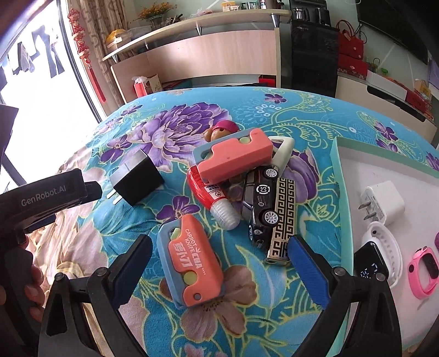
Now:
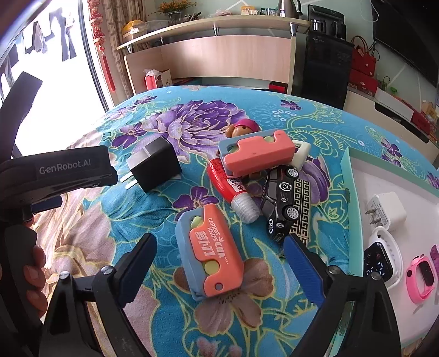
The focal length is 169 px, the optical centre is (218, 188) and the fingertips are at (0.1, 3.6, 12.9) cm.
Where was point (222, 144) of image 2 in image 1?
[197, 151]
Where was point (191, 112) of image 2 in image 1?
[174, 118]
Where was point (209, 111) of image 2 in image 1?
[192, 115]
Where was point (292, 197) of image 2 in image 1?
[272, 199]
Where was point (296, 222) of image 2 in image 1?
[279, 226]
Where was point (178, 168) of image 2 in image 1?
[160, 179]
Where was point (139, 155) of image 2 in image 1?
[121, 171]
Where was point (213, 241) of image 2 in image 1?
[190, 253]
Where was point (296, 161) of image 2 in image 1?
[278, 159]
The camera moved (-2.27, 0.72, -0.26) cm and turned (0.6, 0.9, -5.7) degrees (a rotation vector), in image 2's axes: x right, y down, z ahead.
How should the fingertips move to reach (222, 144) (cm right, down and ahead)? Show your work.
Same point in image 1: (197, 151)
Lens distortion: small
Corrected for the turn = (197, 151) rotated by (-0.6, -0.9, 5.7) degrees = (198, 151)
Parallax in x = 198 - 222 = -24 px
Pixels from centre = 198 - 218 = -20 px
Depth = (focal length × move right - pixels from centre × move ahead) / parallax = (169 × (-2.27) - (-20) × (-0.26)) / (-24) = (-383.63 - 5.2) / (-24) = -388.83 / (-24) = 16.2 cm
Right of the camera ≈ 0.4 cm
Down from the camera ≈ -4.4 cm
From the fingertips = (right, down, depth) - fingertips = (0.4, -4.4, 16.2) - (0.1, 3.6, 12.9) = (0.3, -8.0, 3.3) cm
Between the fingers? no
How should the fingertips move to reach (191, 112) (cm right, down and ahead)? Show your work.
Same point in image 1: (174, 118)
Lens distortion: small
Corrected for the turn = (174, 118) rotated by (-0.6, -0.9, 5.7) degrees = (178, 116)
Parallax in x = 178 - 191 = -13 px
Pixels from centre = 178 - 218 = -40 px
Depth = (focal length × move right - pixels from centre × move ahead) / parallax = (169 × (-2.27) - (-40) × (-0.26)) / (-13) = (-383.63 - 10.4) / (-13) = -394.03 / (-13) = 30.3 cm
Right of the camera ≈ -5.4 cm
Down from the camera ≈ -15.0 cm
From the fingertips = (right, down, depth) - fingertips = (-5.4, -15.0, 30.3) - (0.1, 3.6, 12.9) = (-5.5, -18.6, 17.4) cm
Between the fingers? no
